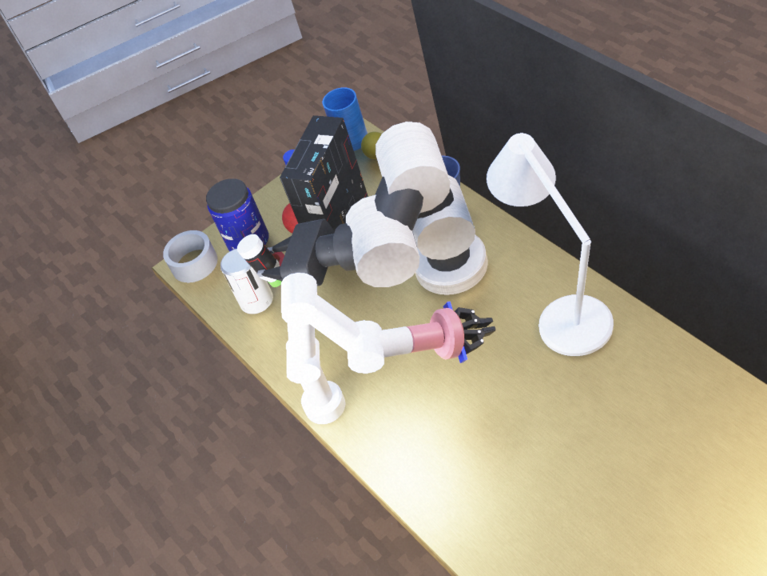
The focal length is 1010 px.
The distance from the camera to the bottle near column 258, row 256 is 1.7 m.
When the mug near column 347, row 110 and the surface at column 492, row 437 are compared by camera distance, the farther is the mug near column 347, row 110.
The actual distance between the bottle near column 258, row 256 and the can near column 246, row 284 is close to 0.1 m.
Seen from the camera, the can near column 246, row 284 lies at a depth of 1.8 m.
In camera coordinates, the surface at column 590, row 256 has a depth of 2.2 m.
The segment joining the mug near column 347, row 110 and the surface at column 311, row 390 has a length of 0.7 m.
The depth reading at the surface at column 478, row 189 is 2.5 m.
